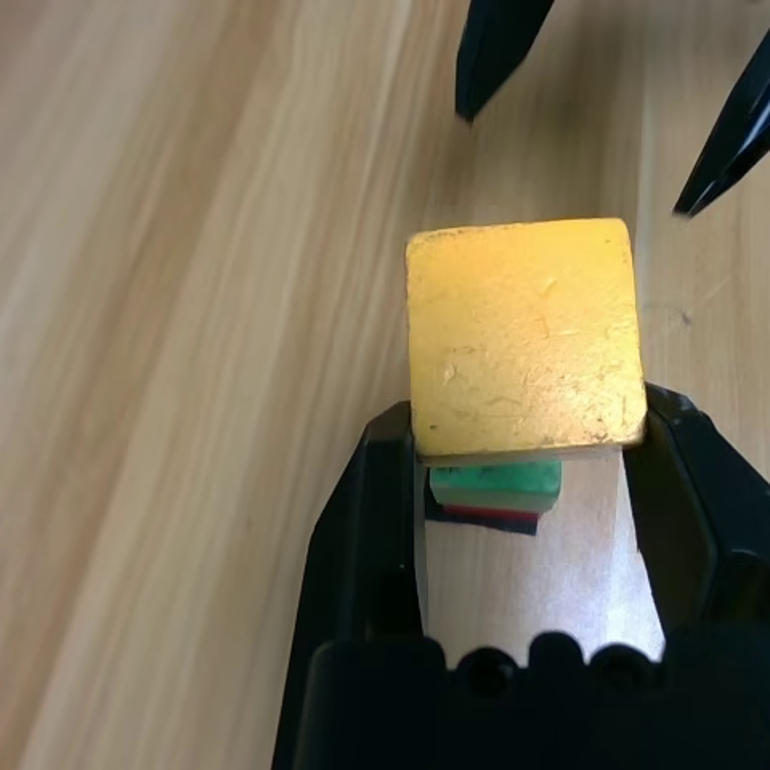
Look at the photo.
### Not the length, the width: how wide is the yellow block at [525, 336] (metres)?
Approx. 0.040 m

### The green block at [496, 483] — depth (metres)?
Approx. 0.197 m

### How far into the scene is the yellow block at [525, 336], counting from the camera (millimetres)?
Approx. 109 mm

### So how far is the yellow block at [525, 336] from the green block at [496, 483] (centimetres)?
Approx. 9.6 cm

